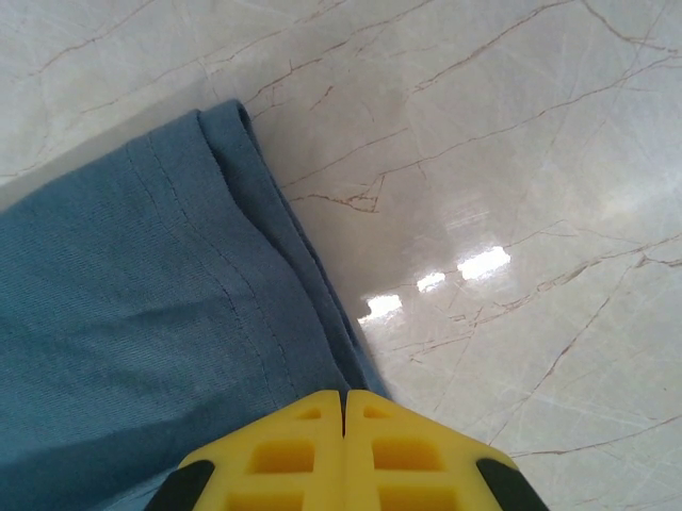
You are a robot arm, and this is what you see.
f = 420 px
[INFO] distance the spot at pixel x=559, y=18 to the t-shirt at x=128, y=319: 13.1 cm.
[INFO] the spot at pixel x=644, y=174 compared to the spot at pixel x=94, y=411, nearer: The spot at pixel x=644, y=174.
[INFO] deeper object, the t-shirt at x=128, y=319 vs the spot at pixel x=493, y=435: The spot at pixel x=493, y=435.
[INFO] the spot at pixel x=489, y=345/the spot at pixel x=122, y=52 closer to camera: The spot at pixel x=122, y=52.
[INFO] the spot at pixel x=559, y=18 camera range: 9.2 cm.
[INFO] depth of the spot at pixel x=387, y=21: 9.2 cm.
